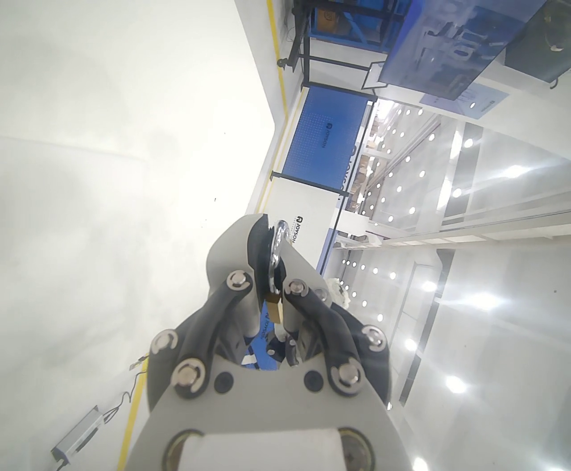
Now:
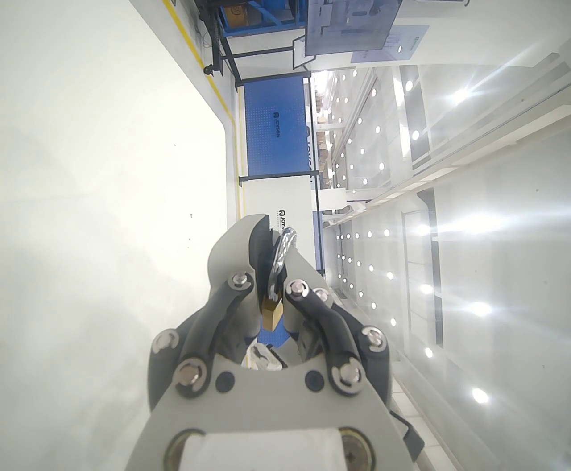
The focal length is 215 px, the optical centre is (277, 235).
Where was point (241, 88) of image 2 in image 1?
[306, 89]
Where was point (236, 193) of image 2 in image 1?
[264, 185]
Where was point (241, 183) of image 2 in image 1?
[272, 177]
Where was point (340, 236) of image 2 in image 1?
[346, 261]
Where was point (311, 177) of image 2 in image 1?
[340, 196]
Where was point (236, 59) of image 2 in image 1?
[311, 61]
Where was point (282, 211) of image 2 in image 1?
[299, 218]
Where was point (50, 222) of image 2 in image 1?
[97, 175]
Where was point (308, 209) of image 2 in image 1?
[325, 224]
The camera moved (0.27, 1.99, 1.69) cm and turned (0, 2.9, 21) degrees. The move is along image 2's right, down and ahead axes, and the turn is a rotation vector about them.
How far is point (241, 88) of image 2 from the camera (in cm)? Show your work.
Match in image 1: (306, 89)
Lens distortion: small
Corrected for the turn = (306, 89) rotated by (0, -2.9, -21) degrees = (241, 90)
Disparity in y = 90 − 88 = 2 px, too small to triangulate
Depth ≈ 323.7 cm
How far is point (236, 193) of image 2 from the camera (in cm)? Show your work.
Match in image 1: (264, 185)
Lens distortion: small
Corrected for the turn = (264, 185) rotated by (0, -2.9, -21) degrees = (236, 195)
Disparity in y = 195 − 193 = 2 px, too small to triangulate
Depth ≈ 317.2 cm
